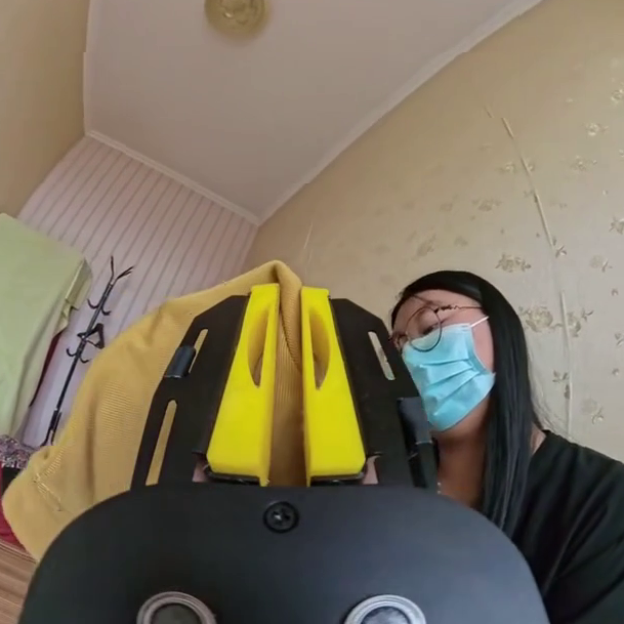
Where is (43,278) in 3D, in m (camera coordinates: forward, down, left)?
(1.514, -0.206, 1.919)

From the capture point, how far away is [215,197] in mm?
2814

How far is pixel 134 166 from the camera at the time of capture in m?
2.355

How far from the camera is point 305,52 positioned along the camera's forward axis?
4.357 ft

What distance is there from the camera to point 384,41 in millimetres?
1166

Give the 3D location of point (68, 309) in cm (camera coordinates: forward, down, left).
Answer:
(169.9, 1.7, 181.8)

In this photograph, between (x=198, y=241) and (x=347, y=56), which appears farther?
(x=198, y=241)

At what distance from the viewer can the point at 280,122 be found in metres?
1.865

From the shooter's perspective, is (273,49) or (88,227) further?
(88,227)

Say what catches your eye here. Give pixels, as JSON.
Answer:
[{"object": "yellow long sleeve", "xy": [106, 404]}]

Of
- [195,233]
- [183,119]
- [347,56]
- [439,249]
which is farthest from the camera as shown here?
[195,233]

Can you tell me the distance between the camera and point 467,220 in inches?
34.33

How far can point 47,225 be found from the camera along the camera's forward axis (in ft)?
5.772

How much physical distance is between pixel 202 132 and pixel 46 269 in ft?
5.500

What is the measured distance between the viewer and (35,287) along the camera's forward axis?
1.456 metres

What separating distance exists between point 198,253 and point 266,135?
4.245ft

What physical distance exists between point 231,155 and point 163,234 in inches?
38.38

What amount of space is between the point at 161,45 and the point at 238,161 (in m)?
1.198
